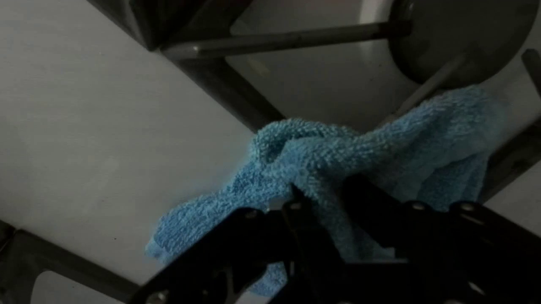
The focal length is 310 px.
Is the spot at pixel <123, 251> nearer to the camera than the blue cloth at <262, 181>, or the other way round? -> The blue cloth at <262, 181>.
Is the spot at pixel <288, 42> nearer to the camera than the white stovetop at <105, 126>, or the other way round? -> The spot at pixel <288, 42>.
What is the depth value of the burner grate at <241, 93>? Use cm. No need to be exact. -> 18 centimeters.
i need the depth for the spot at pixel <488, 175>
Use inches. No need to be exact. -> 8 inches.
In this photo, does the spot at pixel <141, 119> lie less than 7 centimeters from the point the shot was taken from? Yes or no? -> No.
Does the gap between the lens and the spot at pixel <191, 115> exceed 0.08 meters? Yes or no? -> Yes.
